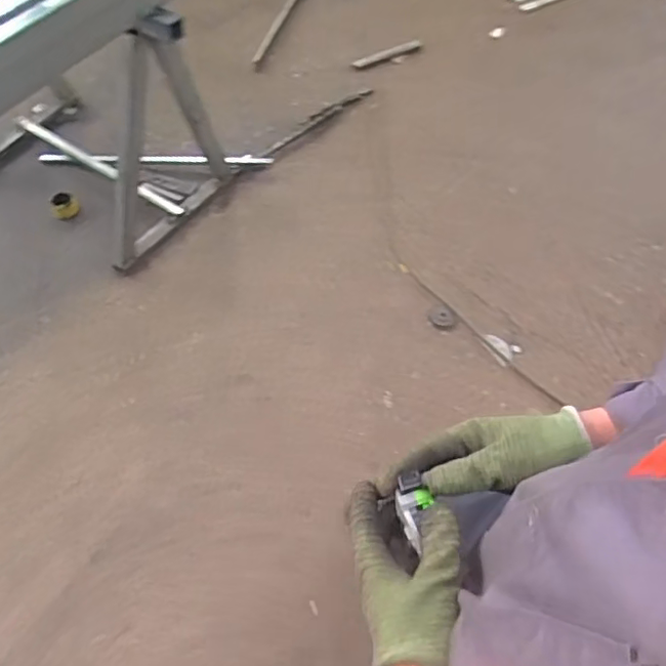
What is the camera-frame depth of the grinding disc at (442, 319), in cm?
180.5
